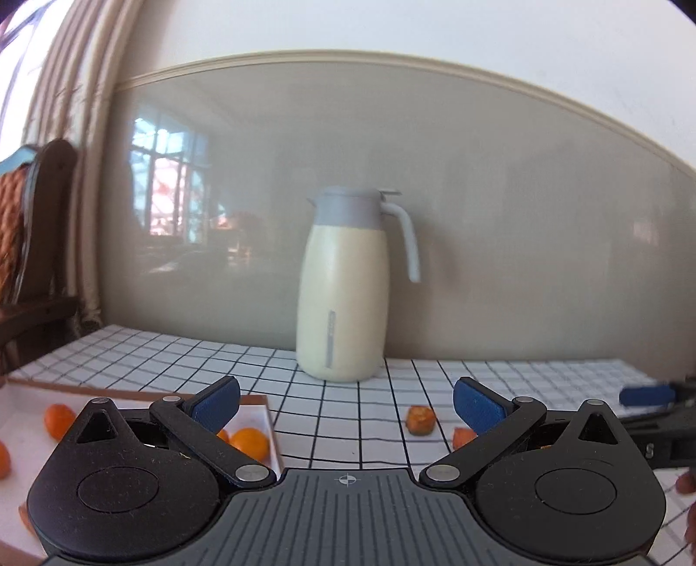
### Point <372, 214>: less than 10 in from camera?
no

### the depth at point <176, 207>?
22.4 in

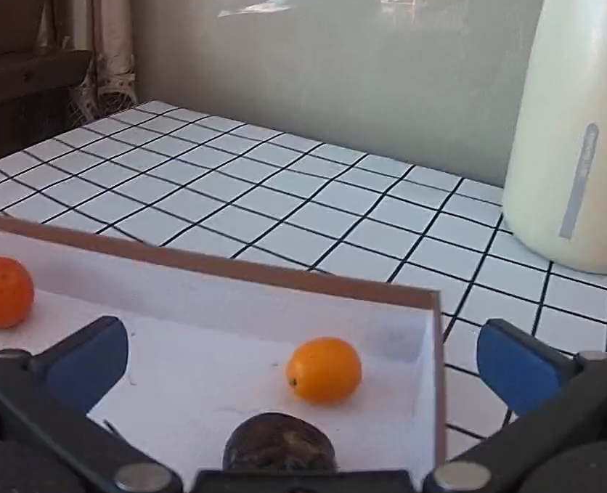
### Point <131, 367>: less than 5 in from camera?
no

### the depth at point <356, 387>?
9.6 in

